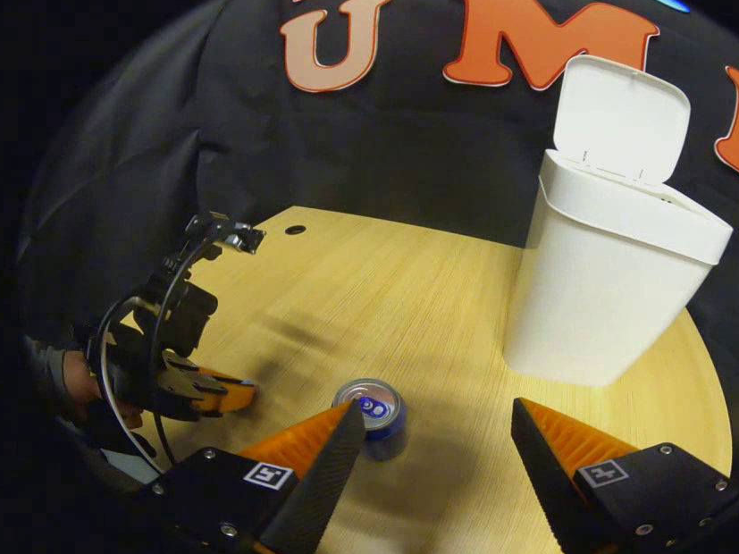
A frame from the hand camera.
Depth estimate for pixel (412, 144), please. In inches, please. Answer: 19.9
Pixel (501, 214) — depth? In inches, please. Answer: 20.3
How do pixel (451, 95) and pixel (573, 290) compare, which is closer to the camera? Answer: pixel (573, 290)
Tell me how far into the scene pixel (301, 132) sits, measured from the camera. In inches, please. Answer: 24.2
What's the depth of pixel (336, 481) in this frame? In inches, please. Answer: 3.5
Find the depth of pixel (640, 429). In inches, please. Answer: 7.5
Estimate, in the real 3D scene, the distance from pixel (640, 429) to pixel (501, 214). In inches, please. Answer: 20.0
